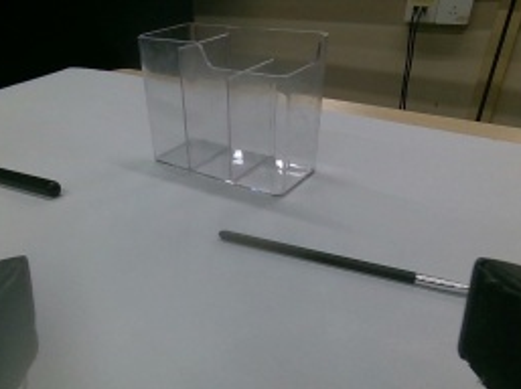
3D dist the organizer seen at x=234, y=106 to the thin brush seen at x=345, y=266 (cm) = 13.1
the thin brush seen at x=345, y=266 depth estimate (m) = 0.244
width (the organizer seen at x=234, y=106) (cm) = 13.3
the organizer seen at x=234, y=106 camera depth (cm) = 29.6
